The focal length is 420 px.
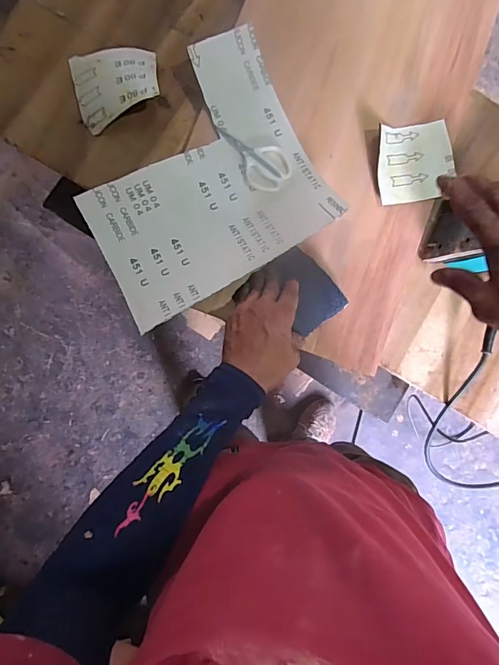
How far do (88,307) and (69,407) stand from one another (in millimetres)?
320

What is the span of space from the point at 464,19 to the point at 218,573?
2.600 feet

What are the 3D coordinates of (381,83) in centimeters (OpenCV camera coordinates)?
(18.8, -35.5, 60.5)

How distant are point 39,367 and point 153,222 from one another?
97.3 cm

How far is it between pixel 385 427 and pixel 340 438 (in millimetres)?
177

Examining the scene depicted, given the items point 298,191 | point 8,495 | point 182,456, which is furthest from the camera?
point 8,495

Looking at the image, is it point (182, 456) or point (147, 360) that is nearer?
point (182, 456)

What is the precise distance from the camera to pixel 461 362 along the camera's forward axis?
613mm

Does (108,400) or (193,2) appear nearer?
(193,2)

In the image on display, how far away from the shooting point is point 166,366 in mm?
1364

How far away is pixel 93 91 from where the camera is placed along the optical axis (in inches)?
22.59

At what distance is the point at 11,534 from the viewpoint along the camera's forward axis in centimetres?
130.1

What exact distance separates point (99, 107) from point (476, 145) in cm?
54.5

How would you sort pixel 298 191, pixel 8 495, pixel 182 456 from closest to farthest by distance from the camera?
pixel 182 456, pixel 298 191, pixel 8 495

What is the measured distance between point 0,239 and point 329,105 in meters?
1.176

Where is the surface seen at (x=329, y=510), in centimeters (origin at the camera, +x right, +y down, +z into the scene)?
(6.9, 15.5, 36.8)

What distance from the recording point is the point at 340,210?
53.2cm

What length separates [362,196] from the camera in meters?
0.590

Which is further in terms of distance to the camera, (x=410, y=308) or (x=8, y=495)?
(x=8, y=495)

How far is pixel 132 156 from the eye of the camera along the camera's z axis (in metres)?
0.585

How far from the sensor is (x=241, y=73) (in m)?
0.572

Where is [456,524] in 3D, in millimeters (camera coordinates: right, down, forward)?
(696, 646, 1428)

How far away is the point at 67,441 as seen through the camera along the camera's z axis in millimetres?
1325
